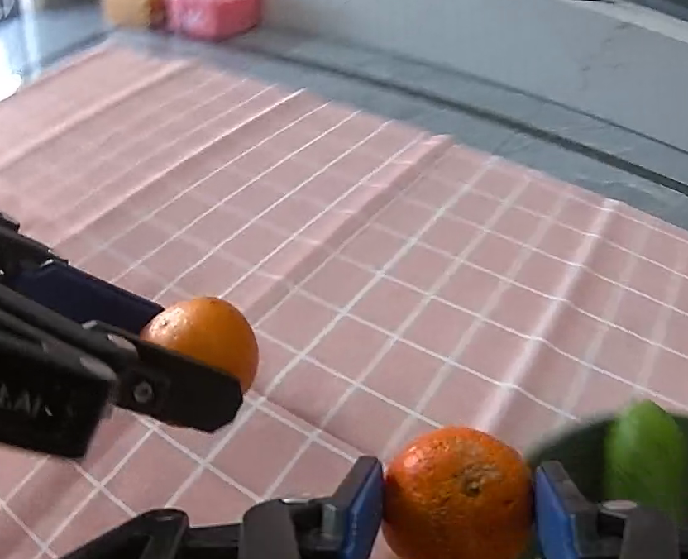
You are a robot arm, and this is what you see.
Input: Compute the depth of the point at [464, 324] in camera coordinates. [cm]
Output: 40.0
Input: The point at [546, 225] is further than the point at [340, 439] by how much, in cm?
Output: 15.7
Input: The point at [164, 408]: more than 6 cm from the lens or not? (Y/N)
Output: Y.
Input: The point at [459, 439] — depth, in cm?
Output: 14.2
